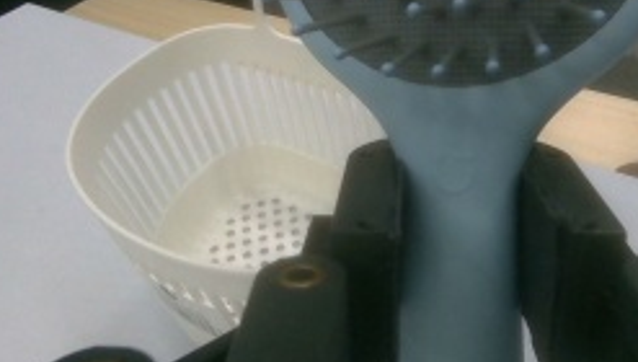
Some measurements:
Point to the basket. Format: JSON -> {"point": [197, 166]}
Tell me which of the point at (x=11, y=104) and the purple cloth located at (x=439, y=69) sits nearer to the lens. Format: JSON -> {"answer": null}
